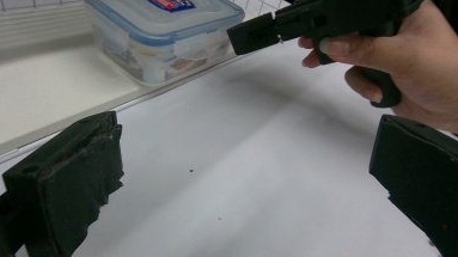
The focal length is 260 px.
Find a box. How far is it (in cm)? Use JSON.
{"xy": [162, 20], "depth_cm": 19.4}
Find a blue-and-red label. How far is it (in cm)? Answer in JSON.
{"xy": [168, 0], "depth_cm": 22.1}
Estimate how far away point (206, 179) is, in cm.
18.1
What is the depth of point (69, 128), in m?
0.077
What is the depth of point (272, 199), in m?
0.183
